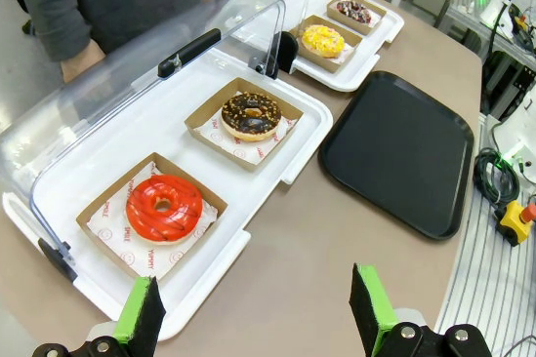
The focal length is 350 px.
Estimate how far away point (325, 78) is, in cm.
62.7
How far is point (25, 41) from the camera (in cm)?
192.8
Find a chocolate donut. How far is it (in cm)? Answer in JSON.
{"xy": [250, 114], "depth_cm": 54.6}
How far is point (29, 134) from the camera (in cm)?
30.3
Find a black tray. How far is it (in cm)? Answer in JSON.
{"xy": [397, 147], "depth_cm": 59.0}
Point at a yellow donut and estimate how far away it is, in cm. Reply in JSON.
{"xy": [319, 38], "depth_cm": 68.7}
